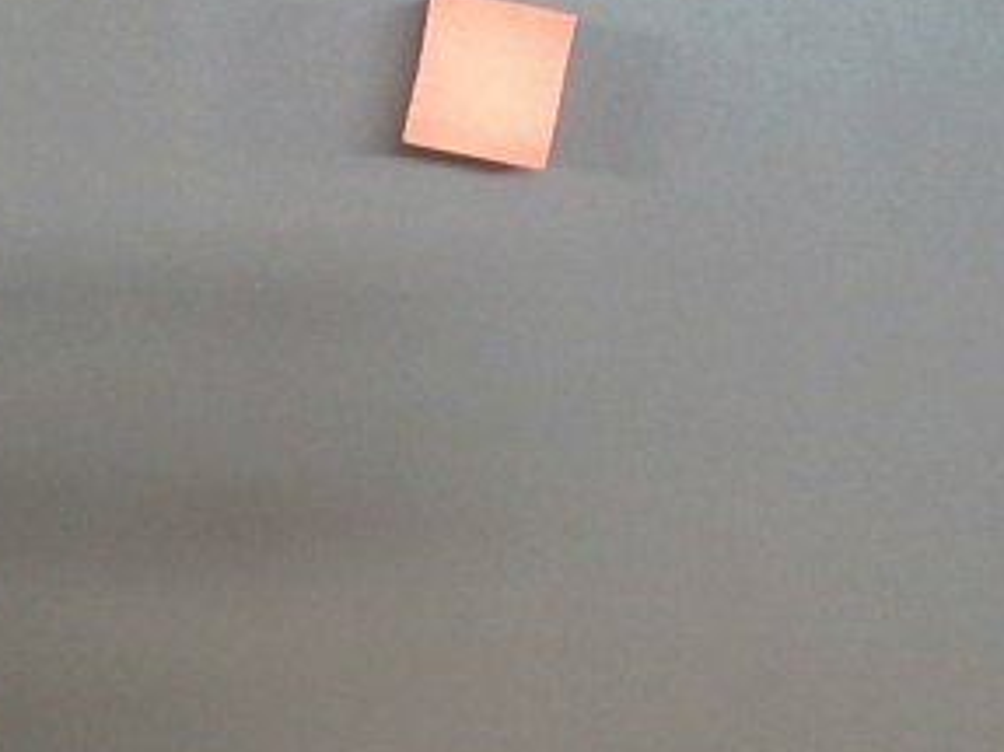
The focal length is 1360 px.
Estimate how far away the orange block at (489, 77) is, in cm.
54.9
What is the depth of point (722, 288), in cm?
62.3
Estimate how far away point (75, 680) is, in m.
0.683
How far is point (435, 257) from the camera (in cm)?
62.1
